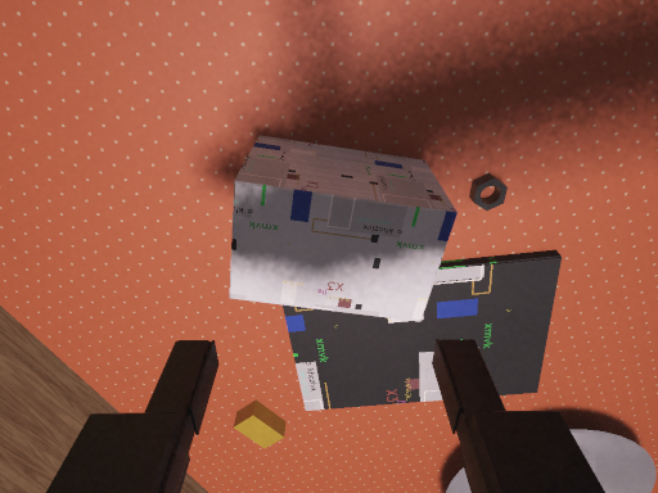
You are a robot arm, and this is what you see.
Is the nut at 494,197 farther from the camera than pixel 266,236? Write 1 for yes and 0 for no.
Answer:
1
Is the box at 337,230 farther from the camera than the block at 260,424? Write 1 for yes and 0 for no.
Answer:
0
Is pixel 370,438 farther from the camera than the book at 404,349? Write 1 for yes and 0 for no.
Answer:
1
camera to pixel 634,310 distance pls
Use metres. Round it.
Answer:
0.32 metres
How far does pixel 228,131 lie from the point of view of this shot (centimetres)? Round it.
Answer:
25 centimetres
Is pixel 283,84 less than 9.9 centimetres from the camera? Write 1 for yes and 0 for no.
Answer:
0
